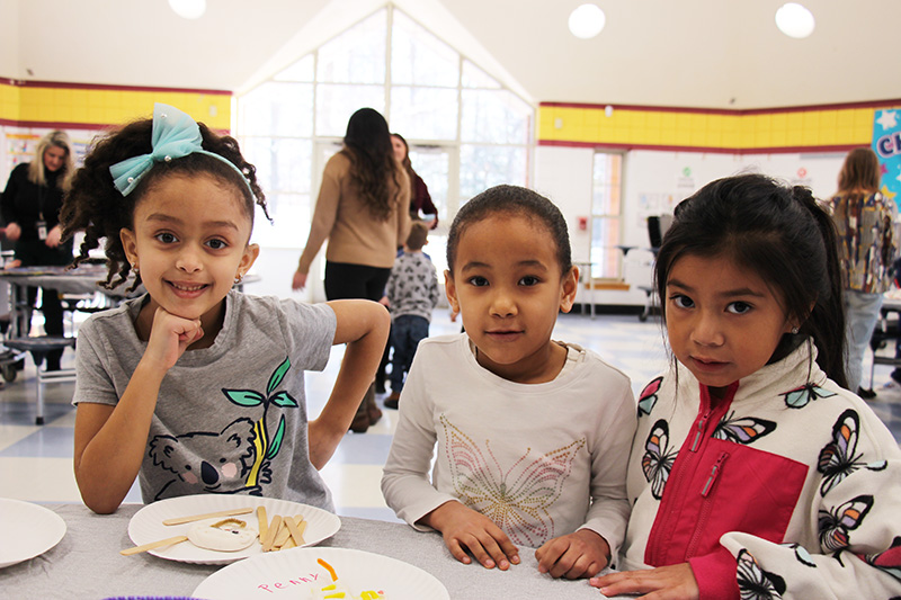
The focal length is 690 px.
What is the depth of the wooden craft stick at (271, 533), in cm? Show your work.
Endpoints: (277, 515), (265, 551)
Physical span ≈ 4.7 cm
Apparent span = √((277 - 265)² + (551 - 515)²) = 38 px
Distance from the camera = focal length · physical span / apparent span = 690 · 4.7 / 38 = 85.3 cm
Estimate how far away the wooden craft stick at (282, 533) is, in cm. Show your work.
Endpoints: (284, 518), (272, 549)
Physical span ≈ 4.0 cm
Apparent span = √((284 - 272)² + (549 - 518)²) = 33 px
Distance from the camera = focal length · physical span / apparent span = 690 · 4.0 / 33 = 83.6 cm
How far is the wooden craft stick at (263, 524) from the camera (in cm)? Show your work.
Endpoints: (259, 505), (262, 543)
Physical span ≈ 4.8 cm
Apparent span = √((262 - 259)² + (543 - 505)²) = 38 px
Distance from the camera = focal length · physical span / apparent span = 690 · 4.8 / 38 = 87.2 cm
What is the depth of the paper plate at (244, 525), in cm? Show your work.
Endpoints: (128, 527), (341, 527)
Physical span ≈ 26.8 cm
Apparent span = 341 - 128 = 213 px
Distance from the camera = focal length · physical span / apparent span = 690 · 26.8 / 213 = 86.8 cm
